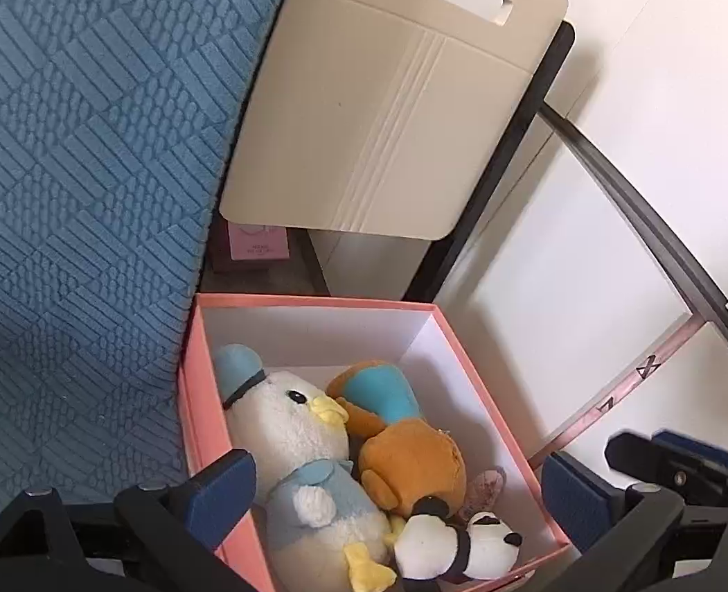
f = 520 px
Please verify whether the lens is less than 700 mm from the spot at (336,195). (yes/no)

yes

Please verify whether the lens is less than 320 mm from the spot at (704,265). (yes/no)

no

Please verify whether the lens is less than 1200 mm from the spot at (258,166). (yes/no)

yes

